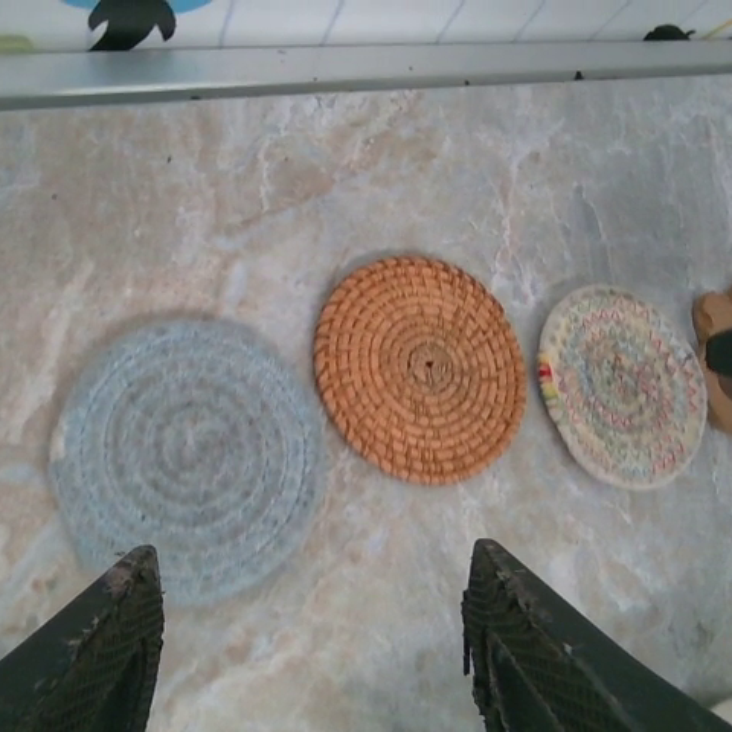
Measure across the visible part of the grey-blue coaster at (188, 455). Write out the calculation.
Actual span ≈ 10.6 cm
Edge pixels: (66, 392), (309, 521)
Apparent span = √((309 − 66)² + (521 − 392)²) = 275 px
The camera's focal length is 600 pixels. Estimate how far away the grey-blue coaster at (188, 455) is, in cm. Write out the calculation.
Depth = focal length × actual span / apparent span = 600 × 10.6 / 275 = 23.1 cm
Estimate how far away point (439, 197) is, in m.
0.308
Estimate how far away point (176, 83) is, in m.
0.292
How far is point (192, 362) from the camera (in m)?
0.240
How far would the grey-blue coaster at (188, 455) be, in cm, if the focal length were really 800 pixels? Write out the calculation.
Depth = focal length × actual span / apparent span = 800 × 10.6 / 275 = 30.8 cm
